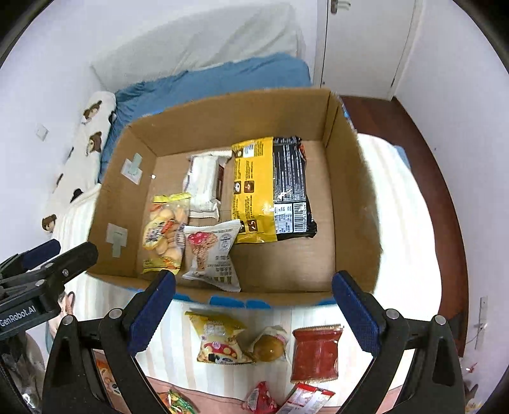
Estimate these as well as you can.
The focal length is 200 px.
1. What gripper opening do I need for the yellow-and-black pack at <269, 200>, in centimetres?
9.5 cm
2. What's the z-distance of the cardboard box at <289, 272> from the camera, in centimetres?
24.6 cm
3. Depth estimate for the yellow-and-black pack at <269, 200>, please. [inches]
9.7 in
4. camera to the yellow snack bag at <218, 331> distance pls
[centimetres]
21.2 cm
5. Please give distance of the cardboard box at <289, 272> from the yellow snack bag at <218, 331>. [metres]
0.119 m
